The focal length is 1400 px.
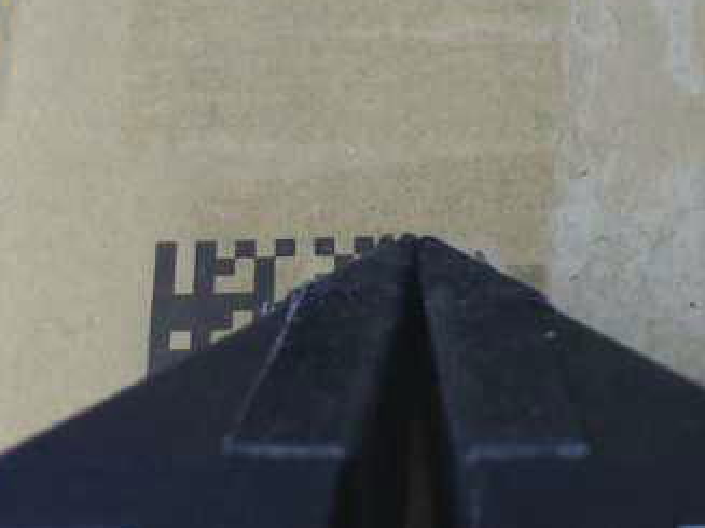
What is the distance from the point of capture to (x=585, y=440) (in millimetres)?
99

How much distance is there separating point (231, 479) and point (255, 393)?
0.054ft

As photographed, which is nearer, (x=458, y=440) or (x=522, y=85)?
(x=458, y=440)

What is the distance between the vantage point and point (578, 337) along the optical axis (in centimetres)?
12.5

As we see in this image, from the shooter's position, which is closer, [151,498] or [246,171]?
[151,498]

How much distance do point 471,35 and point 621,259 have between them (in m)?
0.035

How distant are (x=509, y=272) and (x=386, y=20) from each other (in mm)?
37

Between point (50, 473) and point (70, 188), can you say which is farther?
point (70, 188)

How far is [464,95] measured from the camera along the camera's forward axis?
16.6 centimetres

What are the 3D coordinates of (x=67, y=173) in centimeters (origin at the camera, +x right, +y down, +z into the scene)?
(-3.3, -1.1, 16.6)

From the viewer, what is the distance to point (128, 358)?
0.506ft

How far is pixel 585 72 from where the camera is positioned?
16.6 centimetres

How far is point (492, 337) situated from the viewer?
0.398 ft

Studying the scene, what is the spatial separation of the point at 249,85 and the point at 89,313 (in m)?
0.034

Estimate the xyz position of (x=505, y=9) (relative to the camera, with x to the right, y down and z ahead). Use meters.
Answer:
(0.019, -0.031, 0.171)

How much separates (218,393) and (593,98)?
7.2 cm

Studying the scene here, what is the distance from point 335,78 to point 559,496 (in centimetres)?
8.7

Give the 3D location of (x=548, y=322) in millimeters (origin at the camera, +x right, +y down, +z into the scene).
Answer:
(18, 5, 129)

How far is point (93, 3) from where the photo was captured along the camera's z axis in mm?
176

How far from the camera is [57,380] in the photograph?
15.4 centimetres

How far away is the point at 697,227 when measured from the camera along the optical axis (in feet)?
0.510
